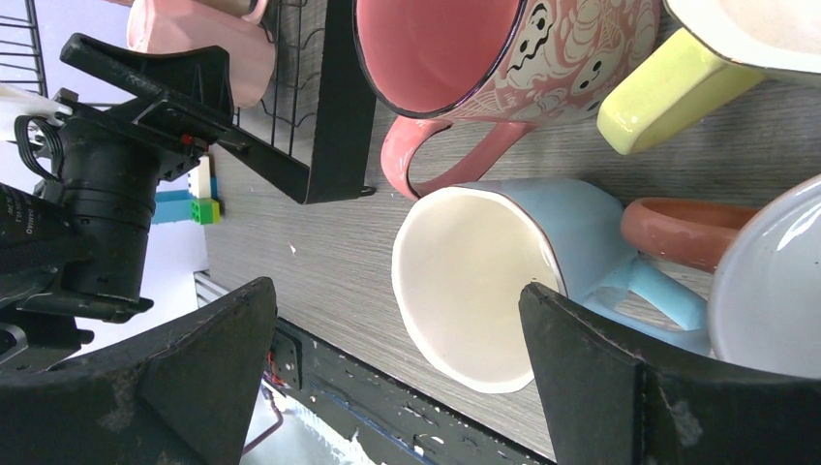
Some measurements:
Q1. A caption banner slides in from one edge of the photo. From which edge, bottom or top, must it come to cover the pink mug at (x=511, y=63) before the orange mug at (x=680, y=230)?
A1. top

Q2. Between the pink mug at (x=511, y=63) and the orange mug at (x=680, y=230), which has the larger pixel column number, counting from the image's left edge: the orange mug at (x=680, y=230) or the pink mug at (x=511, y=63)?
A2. the orange mug

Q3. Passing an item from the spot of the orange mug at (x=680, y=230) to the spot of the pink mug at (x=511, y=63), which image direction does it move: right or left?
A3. left

